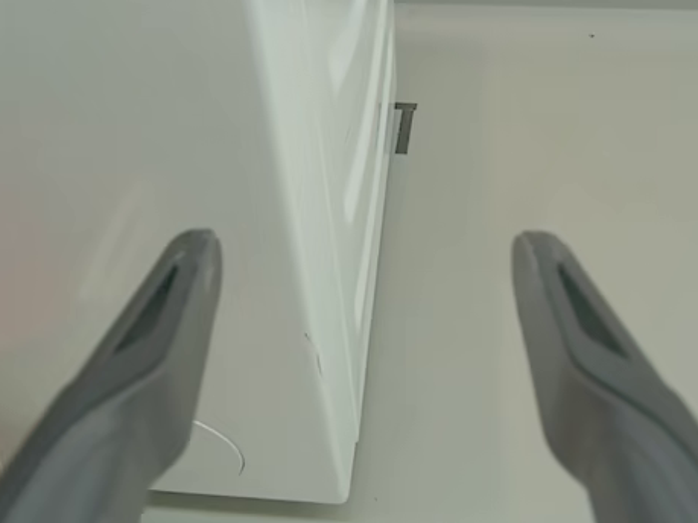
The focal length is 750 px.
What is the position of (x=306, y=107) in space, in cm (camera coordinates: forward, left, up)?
(28.3, 1.7, 6.0)

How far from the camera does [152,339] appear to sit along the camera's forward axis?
0.282 ft

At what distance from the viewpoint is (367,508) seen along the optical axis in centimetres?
48.9

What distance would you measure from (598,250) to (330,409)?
1.108ft

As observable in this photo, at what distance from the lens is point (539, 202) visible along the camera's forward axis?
677 millimetres

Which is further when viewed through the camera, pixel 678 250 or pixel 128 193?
pixel 678 250

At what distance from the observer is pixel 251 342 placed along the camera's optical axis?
33.8cm

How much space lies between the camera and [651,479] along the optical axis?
7.8 cm

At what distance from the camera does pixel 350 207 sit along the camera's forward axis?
1.390 ft

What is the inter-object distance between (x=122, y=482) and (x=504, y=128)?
28.35 inches

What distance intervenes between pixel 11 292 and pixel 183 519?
22.9 centimetres

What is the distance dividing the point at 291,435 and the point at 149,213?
0.169 meters

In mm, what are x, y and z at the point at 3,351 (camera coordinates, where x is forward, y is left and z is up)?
(360, 167, -42)

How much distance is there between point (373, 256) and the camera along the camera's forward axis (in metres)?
0.569

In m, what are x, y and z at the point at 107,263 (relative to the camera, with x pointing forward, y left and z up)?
(0.305, 0.099, 0.000)

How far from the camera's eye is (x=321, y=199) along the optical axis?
1.065 feet

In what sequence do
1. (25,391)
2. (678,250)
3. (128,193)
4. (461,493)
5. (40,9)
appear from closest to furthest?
(40,9) < (128,193) < (25,391) < (461,493) < (678,250)

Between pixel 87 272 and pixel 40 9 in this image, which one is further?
pixel 87 272

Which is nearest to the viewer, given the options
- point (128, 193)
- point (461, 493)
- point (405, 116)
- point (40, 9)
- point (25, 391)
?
point (40, 9)

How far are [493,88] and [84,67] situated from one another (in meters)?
0.627

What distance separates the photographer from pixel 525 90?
0.794m

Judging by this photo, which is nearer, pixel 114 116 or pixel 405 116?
pixel 114 116
